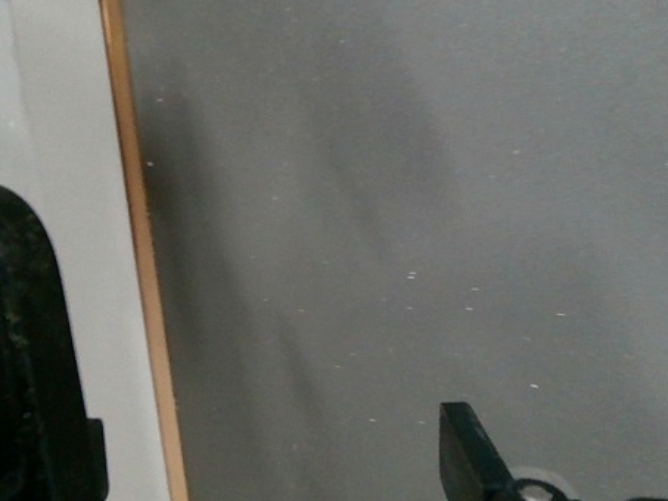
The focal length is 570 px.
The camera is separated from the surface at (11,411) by 4.9 inches.
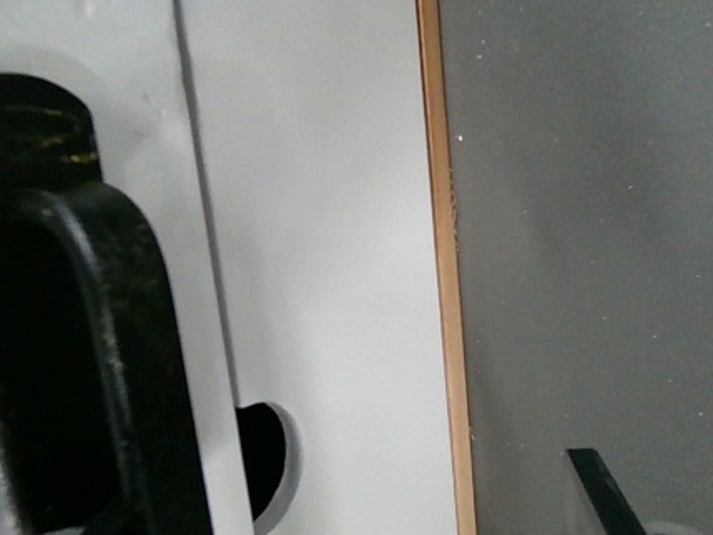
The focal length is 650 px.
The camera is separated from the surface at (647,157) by 7.9 inches.
